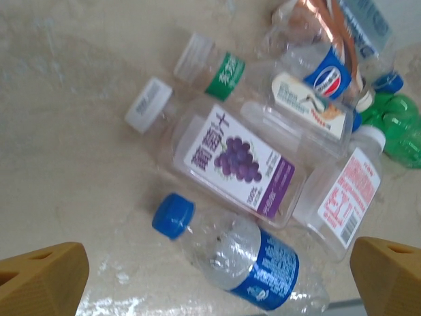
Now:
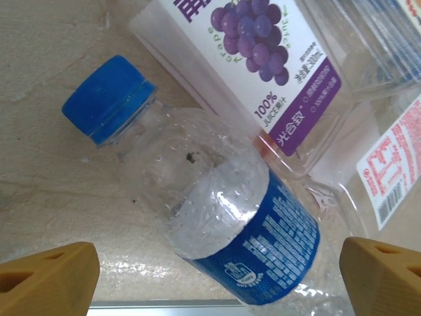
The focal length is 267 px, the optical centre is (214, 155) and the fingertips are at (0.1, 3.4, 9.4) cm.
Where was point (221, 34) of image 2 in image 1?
[220, 168]
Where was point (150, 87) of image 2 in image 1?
[192, 205]
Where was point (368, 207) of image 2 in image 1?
[332, 236]
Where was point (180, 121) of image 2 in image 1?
[209, 220]
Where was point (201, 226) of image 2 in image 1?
[230, 271]
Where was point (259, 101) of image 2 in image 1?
[248, 194]
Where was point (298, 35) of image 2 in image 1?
[261, 152]
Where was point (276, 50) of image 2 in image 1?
[251, 164]
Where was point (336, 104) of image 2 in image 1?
[295, 178]
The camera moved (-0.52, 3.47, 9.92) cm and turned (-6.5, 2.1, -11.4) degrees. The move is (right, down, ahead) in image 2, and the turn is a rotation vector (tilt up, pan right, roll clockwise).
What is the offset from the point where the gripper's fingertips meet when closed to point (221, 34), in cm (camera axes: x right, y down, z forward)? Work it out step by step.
Same point in image 1: (220, 168)
Lens distortion: small
With the camera's turn undone = (220, 168) rotated by (6.5, -2.1, 11.4) degrees = (211, 138)
Disparity in y = 138 - 34 = 104 px
Pixels from centre = 138 - 155 = -17 px
Depth = (focal length * move down - pixels from centre * move ahead) / disparity = (267 * 3.47 - (-17) * 9.92) / 104 = (926.49 - (-168.64)) / 104 = 1095.13 / 104 = 10.5 cm
Right of the camera = (x - centre x) * depth / focal length = (221 - 214) * 10.5 / 267 = 0.3 cm
Down from the camera = (y - centre y) * depth / focal length = (34 - 155) * 10.5 / 267 = -4.8 cm
Offset = (right, down, depth) - fingertips = (0.3, -4.8, 10.5) - (0.1, 3.4, 9.4) = (0.2, -8.2, 1.1) cm
Is that point where the fingertips would close? no
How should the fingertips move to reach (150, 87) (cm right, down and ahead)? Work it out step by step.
Same point in image 1: (192, 205)
Lens distortion: small
With the camera's turn undone = (192, 205) rotated by (6.5, -2.1, 11.4) degrees = (176, 168)
Disparity in y = 168 - 87 = 81 px
Pixels from centre = 168 - 155 = 13 px
Depth = (focal length * move down - pixels from centre * move ahead) / disparity = (267 * 3.47 - 13 * 9.92) / 81 = (926.49 - 128.96) / 81 = 797.53 / 81 = 9.8 cm
Right of the camera = (x - centre x) * depth / focal length = (150 - 214) * 9.8 / 267 = -2.3 cm
Down from the camera = (y - centre y) * depth / focal length = (87 - 155) * 9.8 / 267 = -2.5 cm
Offset = (right, down, depth) - fingertips = (-2.3, -2.5, 9.8) - (0.1, 3.4, 9.4) = (-2.4, -5.9, 0.4) cm
Is that point where the fingertips would close? no
